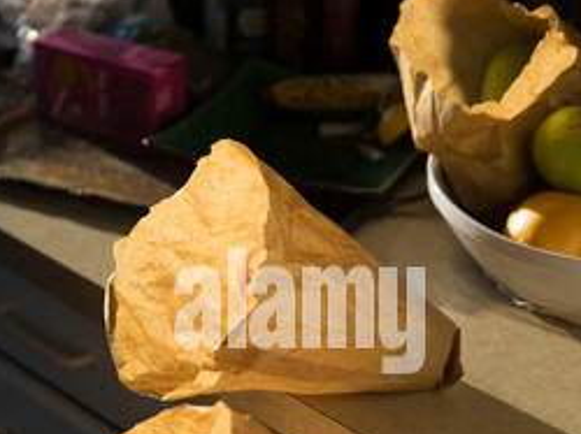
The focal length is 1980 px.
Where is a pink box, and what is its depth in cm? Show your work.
Pixel: (108, 84)
Edges: (33, 66), (184, 103)
Size in the image = √((184 - 33)² + (103 - 66)²) = 155 px
Real size ≈ 15.7 cm
Distance from the camera = focal length · real size / size in the image = 1980 · 15.7 / 155 = 200.6 cm
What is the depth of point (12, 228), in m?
1.892
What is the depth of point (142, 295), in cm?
161.1
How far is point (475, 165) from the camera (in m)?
1.729
